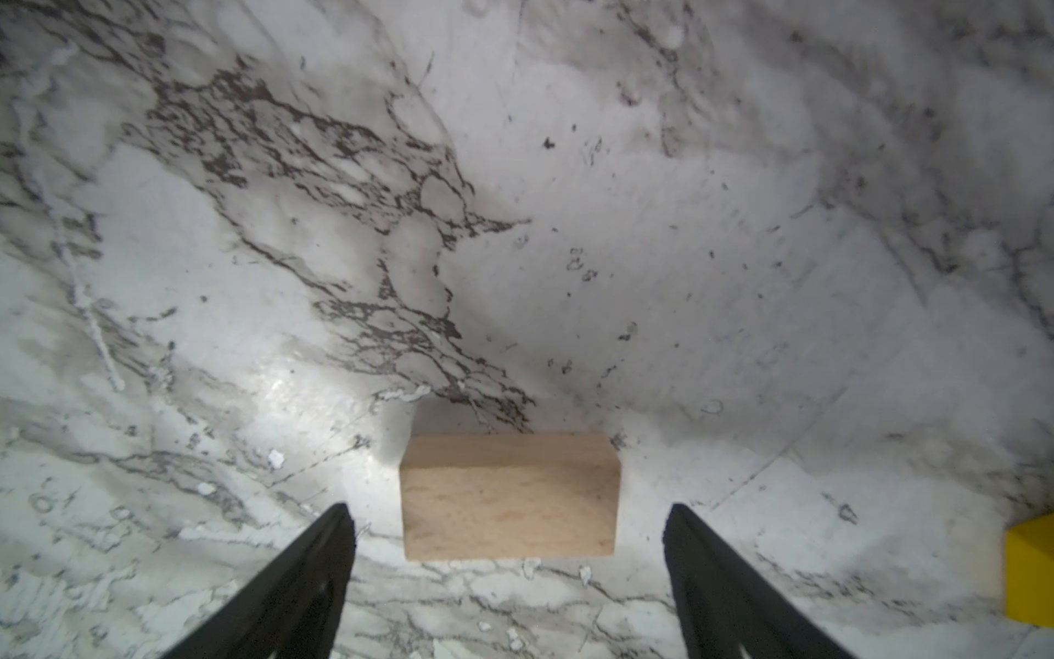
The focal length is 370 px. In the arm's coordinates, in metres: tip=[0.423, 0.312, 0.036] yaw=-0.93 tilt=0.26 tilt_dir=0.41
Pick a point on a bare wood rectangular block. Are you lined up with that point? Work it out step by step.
Bare wood rectangular block: pixel (499, 495)
Spot straight below the gripper: (506, 511)
Gap right in the picture ≈ -0.001 m
Gap up in the picture ≈ 0.005 m
Picture right, in the arm's axes = (cos(yaw), sin(yaw)) = (cos(-0.93), sin(-0.93)) = (0.598, -0.802)
Picture up, in the arm's axes = (-sin(yaw), cos(yaw)) = (0.802, 0.598)
Move = gap right × picture right + gap up × picture up = -0.001 × (0.598, -0.802) + 0.005 × (0.802, 0.598) = (0.003, 0.004) m
Goal = tip + move = (0.423, 0.312) + (0.003, 0.004) = (0.426, 0.316) m
Length of the move = √(0.003² + 0.004²) = 0.005 m
Lined up (within 0.02 m)? 0.005 < 0.02, so yes
